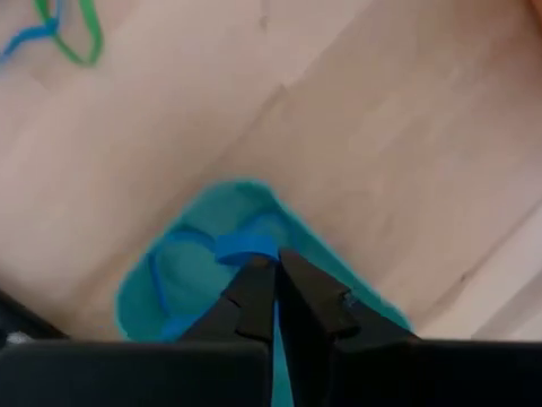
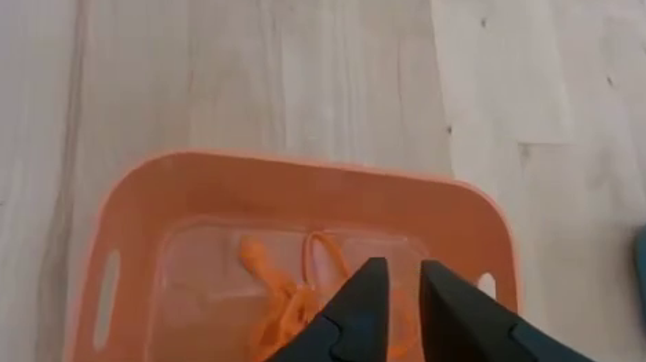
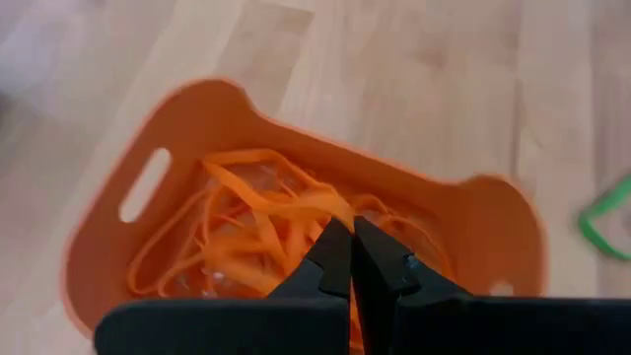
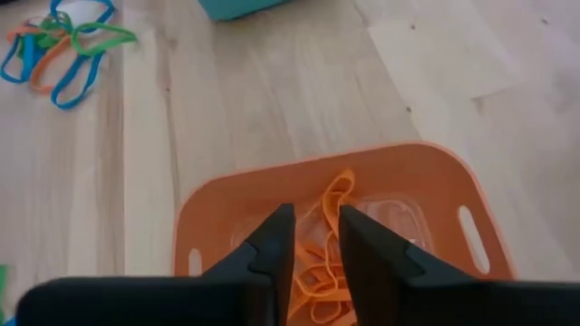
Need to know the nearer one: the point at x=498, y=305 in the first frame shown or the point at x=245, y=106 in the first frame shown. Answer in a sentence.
Pretty sure it's the point at x=245, y=106 in the first frame shown.
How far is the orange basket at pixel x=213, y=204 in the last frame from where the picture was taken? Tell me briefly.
Approximately 6.8 inches.
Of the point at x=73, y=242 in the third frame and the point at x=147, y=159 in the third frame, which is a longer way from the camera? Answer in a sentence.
The more distant is the point at x=147, y=159 in the third frame.
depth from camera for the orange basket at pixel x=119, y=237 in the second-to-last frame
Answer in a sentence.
The camera is 4.9 inches from the orange basket at pixel x=119, y=237 in the second-to-last frame.
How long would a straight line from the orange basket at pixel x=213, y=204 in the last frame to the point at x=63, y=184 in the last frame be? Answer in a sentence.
That's roughly 6.5 inches.
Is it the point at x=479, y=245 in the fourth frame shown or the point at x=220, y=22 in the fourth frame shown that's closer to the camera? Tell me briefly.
Closer: the point at x=479, y=245 in the fourth frame shown
